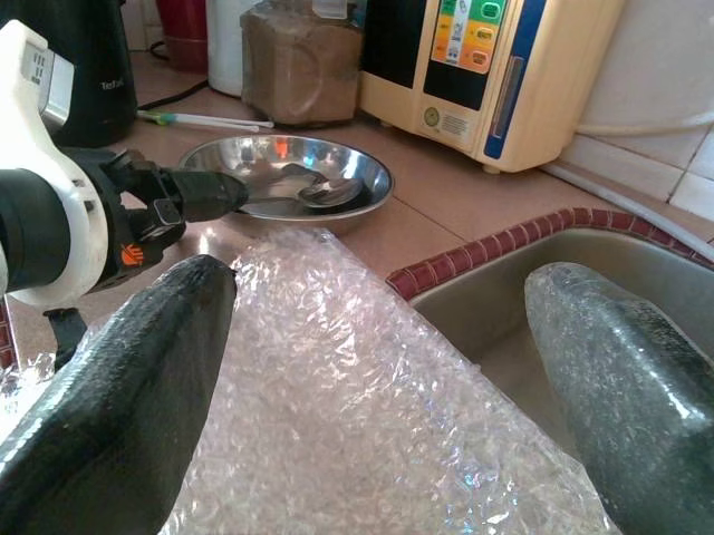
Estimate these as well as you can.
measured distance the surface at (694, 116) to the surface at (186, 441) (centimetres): 54.1
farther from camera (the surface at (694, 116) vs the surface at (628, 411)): surface at (694, 116)
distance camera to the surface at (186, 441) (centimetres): 7.4
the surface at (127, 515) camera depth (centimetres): 5.9
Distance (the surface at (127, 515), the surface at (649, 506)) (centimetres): 7.2
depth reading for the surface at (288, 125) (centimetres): 51.6
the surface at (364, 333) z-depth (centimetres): 19.1
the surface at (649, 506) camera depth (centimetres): 6.4
